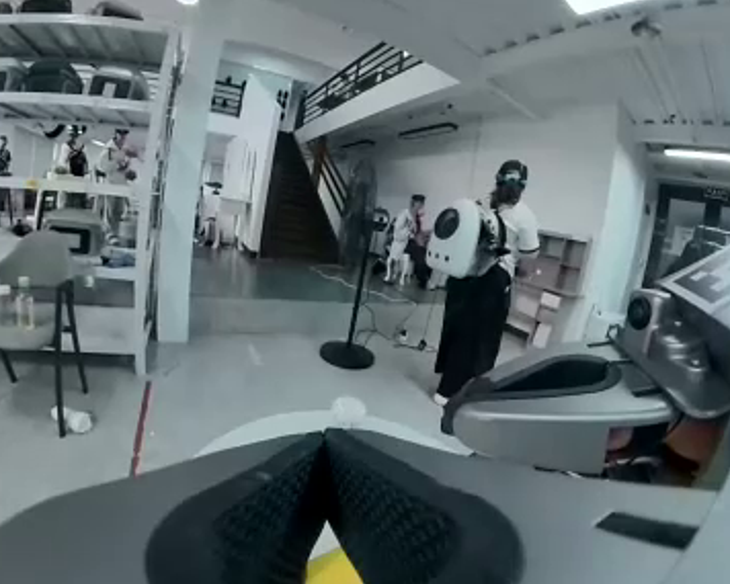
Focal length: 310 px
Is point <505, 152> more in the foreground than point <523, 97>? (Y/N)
N

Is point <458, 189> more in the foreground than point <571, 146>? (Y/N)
N

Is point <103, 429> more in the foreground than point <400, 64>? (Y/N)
Y

